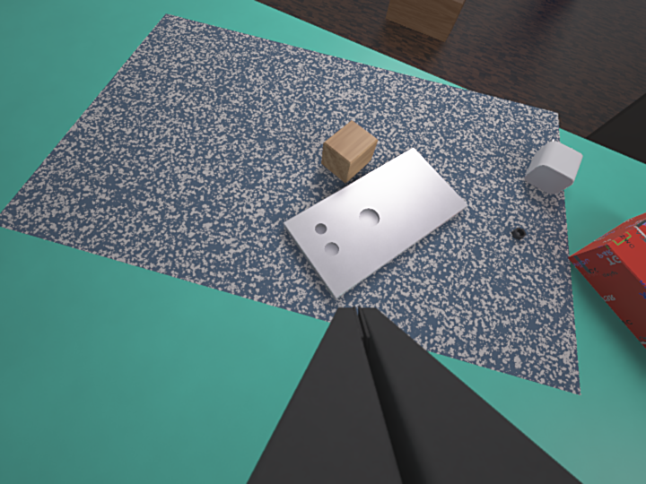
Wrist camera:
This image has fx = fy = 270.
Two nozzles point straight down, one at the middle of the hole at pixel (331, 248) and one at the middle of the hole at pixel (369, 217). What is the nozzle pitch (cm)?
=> 4
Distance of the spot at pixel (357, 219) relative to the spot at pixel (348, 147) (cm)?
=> 6
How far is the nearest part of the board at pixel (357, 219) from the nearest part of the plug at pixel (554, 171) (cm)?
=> 8
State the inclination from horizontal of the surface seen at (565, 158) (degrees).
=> 0
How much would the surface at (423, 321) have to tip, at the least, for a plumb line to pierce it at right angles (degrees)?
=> 0
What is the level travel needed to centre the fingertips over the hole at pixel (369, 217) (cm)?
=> 10
